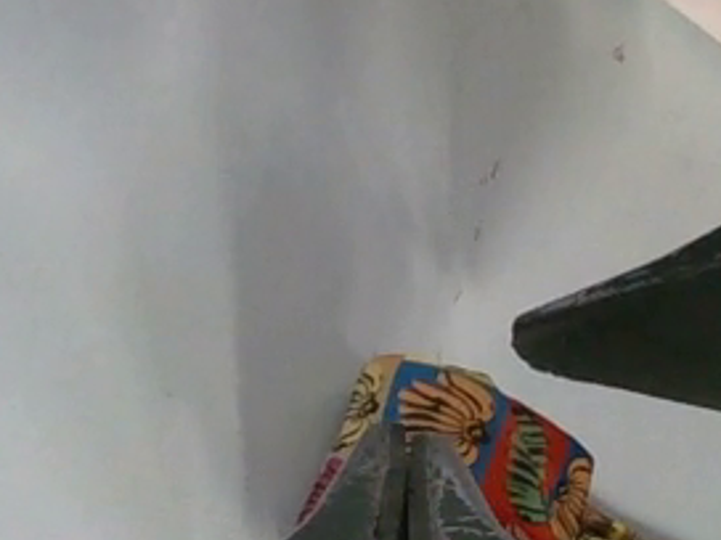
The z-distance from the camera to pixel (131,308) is 21.1 centimetres.
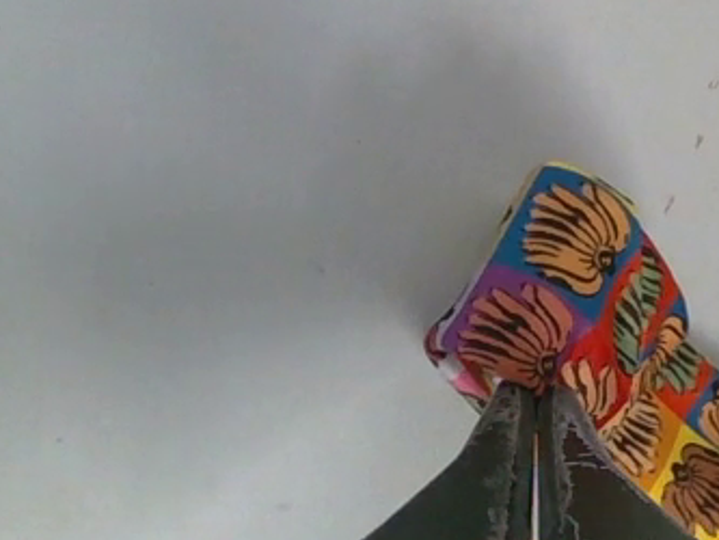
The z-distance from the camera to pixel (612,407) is 15.2 centimetres.
